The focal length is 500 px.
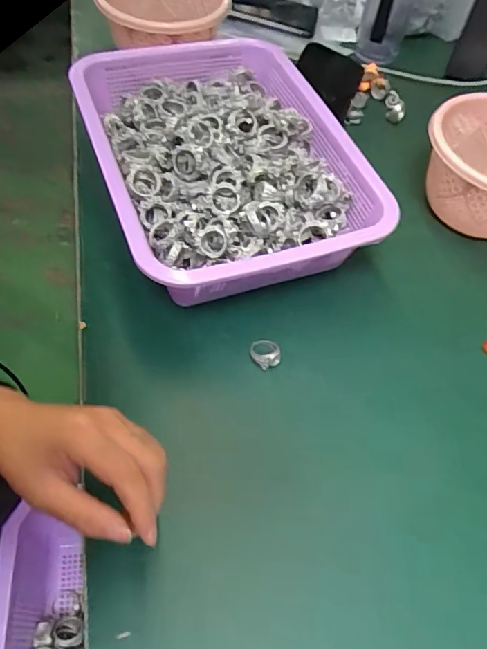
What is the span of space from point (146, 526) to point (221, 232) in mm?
228

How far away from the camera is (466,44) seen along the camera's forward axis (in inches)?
26.27

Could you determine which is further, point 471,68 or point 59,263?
point 59,263

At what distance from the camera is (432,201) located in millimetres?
511

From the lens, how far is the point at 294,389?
41.4 centimetres

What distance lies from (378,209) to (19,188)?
1.301 m

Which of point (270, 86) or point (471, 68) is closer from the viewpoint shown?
point (270, 86)

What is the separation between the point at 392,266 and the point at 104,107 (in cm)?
32.9

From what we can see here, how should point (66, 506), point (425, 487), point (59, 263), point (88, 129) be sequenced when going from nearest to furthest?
point (66, 506) < point (425, 487) < point (88, 129) < point (59, 263)

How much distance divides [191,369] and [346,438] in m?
0.138

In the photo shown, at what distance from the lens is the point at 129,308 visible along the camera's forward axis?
0.436 meters

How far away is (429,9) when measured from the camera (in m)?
0.717

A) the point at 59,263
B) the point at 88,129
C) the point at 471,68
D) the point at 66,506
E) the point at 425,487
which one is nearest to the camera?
the point at 66,506

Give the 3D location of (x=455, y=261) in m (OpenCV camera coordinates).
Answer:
(0.217, -0.065, 0.515)

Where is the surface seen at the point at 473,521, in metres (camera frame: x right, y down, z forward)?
(0.176, 0.151, 0.386)

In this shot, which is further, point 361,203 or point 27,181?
point 27,181

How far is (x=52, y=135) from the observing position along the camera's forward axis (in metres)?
1.427

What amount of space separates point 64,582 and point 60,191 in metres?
1.207

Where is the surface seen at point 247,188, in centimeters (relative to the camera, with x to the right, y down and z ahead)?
(0.3, -11.9, 44.1)

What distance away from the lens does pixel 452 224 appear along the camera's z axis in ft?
1.715

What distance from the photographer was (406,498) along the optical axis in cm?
39.3

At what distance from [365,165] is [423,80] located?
33.5 cm

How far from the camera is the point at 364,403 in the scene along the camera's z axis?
41.9 cm
